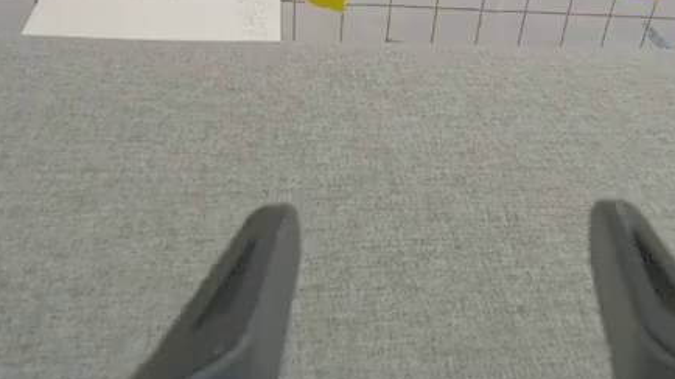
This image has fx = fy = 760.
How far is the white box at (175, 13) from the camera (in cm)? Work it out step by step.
Physical size ≈ 22.3 cm
Endpoints: (32, 8), (281, 17)
Size in the image = √((281 − 32)² + (17 − 8)²) = 249 px
Depth = focal length × physical size / size in the image = 760 × 22.3 / 249 = 68.1 cm
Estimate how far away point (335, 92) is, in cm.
24.1
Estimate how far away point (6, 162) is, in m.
0.195
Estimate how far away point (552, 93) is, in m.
0.252
